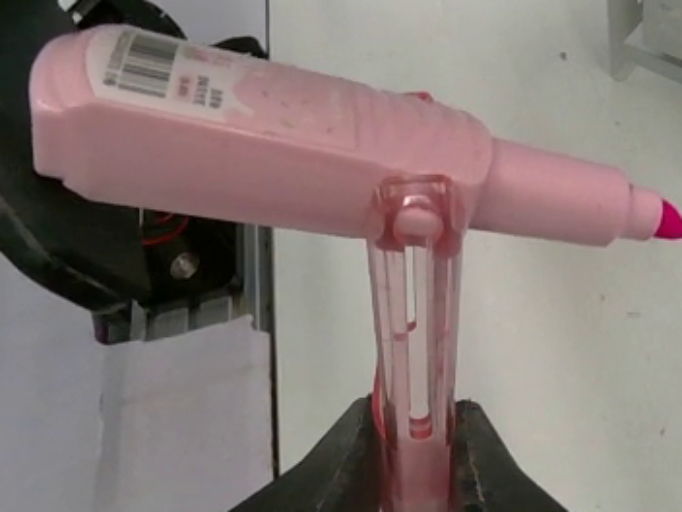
depth check: point <93, 158> vs point <6, 332>, which is farther point <6, 332>
Tell me the distance from the viewpoint to point <479, 295>. (in cm) 42.6
Determine the distance from point <6, 332> to point <93, 158>. (in cm) 50.7
Which sits further from the lens, point <210, 171> or point <489, 448>? point <489, 448>
For this image, determine the depth of point <578, 320>. (in cm) 39.6
